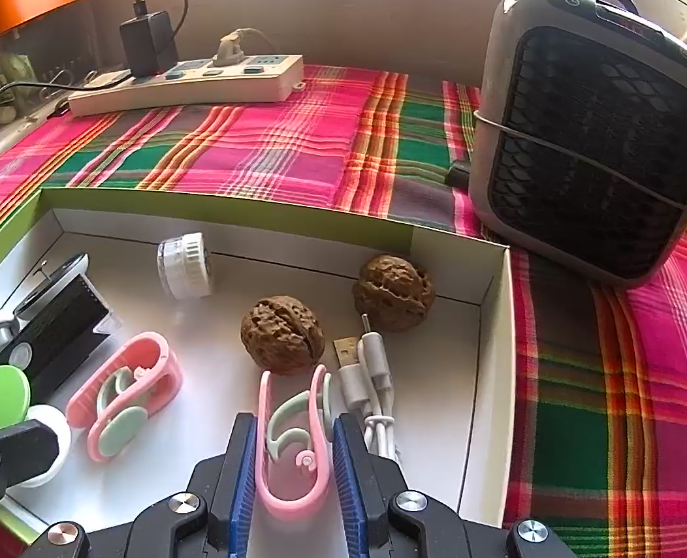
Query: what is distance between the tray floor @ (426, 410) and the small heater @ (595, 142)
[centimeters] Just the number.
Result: 13.0
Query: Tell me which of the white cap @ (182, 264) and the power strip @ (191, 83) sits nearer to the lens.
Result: white cap
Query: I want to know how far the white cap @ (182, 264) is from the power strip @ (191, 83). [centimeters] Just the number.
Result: 25.0
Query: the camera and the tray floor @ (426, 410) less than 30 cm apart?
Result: Yes
